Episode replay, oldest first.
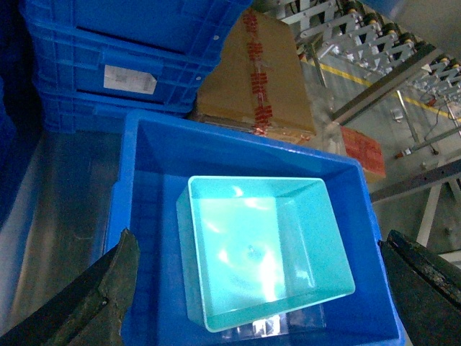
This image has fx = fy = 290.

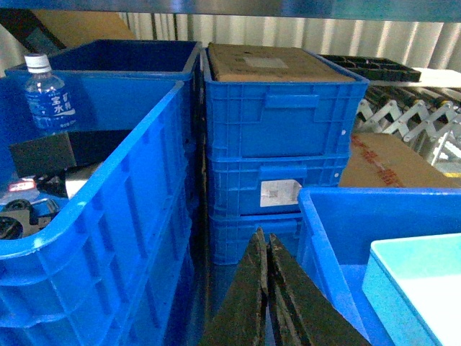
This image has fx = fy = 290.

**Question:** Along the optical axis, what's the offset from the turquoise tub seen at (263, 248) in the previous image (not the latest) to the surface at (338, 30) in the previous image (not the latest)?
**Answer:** 509mm

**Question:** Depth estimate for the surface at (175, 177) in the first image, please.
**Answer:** 585mm

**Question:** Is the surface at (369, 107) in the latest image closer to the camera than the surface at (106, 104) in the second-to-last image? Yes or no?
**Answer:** No

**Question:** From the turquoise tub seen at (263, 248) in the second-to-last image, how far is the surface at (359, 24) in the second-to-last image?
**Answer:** 929mm

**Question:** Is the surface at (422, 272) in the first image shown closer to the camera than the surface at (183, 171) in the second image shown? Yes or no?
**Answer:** Yes

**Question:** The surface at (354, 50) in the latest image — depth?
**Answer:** 1623mm

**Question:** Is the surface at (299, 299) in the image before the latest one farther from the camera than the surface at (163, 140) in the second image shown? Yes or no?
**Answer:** Yes

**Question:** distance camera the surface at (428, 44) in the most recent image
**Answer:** 1604mm

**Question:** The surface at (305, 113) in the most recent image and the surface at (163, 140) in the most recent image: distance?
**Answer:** 296mm

